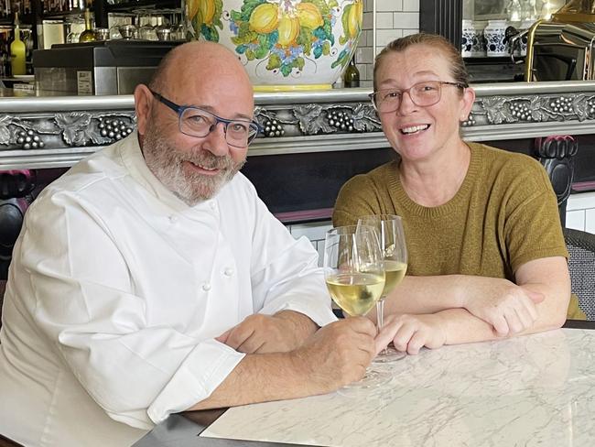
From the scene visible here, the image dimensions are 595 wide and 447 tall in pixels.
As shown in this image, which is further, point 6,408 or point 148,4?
point 148,4

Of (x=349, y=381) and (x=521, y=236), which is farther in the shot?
(x=521, y=236)

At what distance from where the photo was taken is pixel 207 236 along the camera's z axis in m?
1.71

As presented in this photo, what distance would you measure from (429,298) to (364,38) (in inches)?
100

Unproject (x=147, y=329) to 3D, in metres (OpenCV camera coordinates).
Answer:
(-0.22, 0.15, 1.36)

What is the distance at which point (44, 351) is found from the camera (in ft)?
5.01

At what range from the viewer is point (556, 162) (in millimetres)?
2773

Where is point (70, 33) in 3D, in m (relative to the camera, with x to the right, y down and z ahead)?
(-1.93, -1.61, 7.94)

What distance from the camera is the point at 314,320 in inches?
65.8

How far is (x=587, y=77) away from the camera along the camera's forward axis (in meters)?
2.94

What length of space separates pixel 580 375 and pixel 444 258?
0.70 m

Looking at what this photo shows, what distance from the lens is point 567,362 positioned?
1.41 meters

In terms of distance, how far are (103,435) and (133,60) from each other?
111 centimetres

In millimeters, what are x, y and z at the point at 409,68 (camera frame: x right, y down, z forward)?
(237, -328, 1979)

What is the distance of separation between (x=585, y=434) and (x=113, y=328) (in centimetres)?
65

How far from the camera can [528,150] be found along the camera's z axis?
9.00 feet

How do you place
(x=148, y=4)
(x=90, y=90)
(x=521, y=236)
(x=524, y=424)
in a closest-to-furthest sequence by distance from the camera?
(x=524, y=424) → (x=521, y=236) → (x=90, y=90) → (x=148, y=4)

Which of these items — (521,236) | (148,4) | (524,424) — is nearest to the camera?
(524,424)

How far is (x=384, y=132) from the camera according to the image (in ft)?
6.70

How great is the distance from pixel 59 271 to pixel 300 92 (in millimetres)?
961

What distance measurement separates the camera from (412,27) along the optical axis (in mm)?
4039

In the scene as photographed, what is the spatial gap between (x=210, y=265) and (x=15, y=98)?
0.54m

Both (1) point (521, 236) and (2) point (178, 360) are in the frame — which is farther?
(1) point (521, 236)
